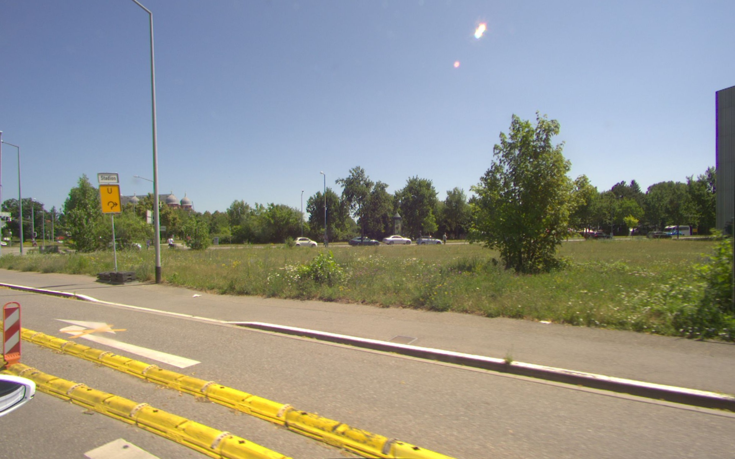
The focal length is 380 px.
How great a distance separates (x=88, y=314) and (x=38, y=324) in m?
0.88

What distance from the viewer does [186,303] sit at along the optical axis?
8.91 meters

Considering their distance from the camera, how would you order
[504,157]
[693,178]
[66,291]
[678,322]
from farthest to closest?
[693,178]
[504,157]
[66,291]
[678,322]

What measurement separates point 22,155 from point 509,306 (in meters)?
44.2

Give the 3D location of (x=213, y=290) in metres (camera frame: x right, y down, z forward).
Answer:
(-4.40, 1.47, 10.66)

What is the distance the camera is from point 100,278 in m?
12.9

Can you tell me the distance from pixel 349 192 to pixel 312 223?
2708 centimetres

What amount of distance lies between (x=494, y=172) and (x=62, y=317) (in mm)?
12421

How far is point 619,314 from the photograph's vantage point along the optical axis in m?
5.93

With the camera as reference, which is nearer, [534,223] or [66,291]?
[66,291]

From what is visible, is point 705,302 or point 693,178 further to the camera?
point 693,178

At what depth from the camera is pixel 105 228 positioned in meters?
31.0

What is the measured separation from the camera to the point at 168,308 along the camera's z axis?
8.42 meters

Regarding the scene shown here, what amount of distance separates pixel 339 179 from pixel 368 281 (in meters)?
44.6

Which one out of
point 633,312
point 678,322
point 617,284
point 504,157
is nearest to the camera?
point 678,322

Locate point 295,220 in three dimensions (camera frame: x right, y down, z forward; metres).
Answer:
(-14.10, -3.00, 73.39)

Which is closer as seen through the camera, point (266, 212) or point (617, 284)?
point (617, 284)

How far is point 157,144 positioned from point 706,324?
549 inches

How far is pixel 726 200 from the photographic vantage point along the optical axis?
6053 cm

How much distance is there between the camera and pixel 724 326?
5.29 meters

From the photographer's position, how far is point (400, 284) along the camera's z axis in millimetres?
9165

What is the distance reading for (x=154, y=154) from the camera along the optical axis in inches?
468

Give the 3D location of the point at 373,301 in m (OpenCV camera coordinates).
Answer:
(0.13, 1.33, 8.05)
